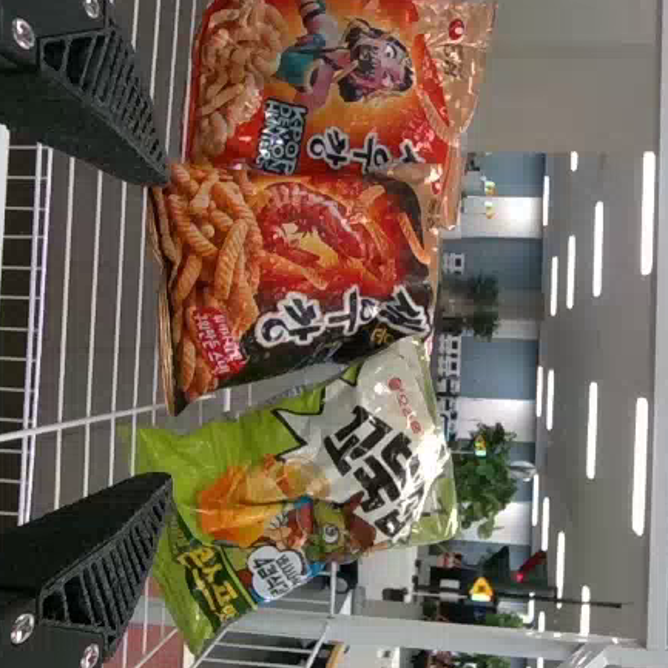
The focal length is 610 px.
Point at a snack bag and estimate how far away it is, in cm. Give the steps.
Pixel: (295, 272)
Opposite edges: (161, 288), (434, 291)
Span in pixels = √((434 - 161)² + (291 - 288)²) = 273 px
True span ≈ 18.5 cm
Depth = focal length × true span / span in pixels = 610 × 18.5 / 273 = 41.3 cm
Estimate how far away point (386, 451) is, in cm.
42.2
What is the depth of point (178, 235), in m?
0.398
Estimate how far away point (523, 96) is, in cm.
178.9
